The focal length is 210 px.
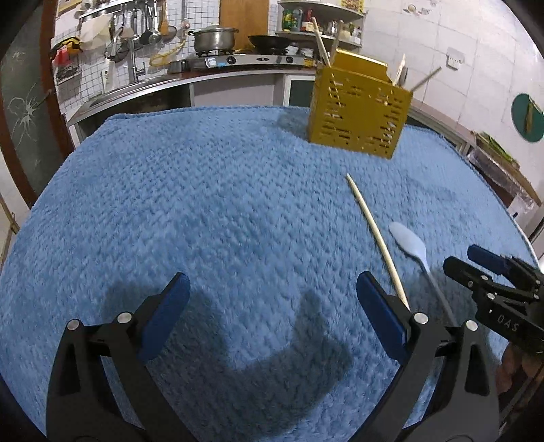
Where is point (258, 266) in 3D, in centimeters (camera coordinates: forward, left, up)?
(16.3, 1.1, -3.9)

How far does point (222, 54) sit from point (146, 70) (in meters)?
0.528

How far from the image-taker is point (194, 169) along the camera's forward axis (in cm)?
24.6

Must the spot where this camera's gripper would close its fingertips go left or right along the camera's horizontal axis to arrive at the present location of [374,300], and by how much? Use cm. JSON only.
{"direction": "right", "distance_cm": 4.9}

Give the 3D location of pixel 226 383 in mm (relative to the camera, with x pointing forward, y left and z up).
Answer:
(99, 29, -105)

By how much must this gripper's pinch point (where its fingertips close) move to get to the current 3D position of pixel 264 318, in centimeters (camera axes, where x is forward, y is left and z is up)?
(0.4, 0.5, -3.6)

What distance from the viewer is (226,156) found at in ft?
0.881

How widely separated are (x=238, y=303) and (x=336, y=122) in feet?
0.919

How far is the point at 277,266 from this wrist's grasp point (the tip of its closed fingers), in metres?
0.035

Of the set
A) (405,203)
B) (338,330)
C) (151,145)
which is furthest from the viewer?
(151,145)

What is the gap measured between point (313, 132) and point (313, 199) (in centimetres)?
14.0

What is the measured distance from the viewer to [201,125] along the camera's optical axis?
344 millimetres

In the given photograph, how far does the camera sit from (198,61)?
860mm

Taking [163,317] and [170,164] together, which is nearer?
[163,317]

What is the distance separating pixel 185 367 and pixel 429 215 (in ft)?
1.021

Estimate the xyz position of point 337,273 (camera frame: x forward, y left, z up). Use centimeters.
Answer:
(16.3, -5.4, -4.7)

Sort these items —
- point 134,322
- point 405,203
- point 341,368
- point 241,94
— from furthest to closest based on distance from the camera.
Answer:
point 241,94 > point 405,203 > point 341,368 > point 134,322

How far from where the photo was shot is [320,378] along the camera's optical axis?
4.13 inches

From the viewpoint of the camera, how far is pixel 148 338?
0.199 ft

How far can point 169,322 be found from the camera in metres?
0.081

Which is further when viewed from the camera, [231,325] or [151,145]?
[151,145]

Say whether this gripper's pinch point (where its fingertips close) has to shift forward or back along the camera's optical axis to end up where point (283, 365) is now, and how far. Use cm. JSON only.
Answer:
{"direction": "back", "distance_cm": 1.9}

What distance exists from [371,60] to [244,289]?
0.395 metres

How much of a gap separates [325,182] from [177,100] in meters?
1.014

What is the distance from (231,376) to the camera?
0.339 feet

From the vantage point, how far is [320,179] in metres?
0.250

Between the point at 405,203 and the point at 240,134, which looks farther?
the point at 240,134
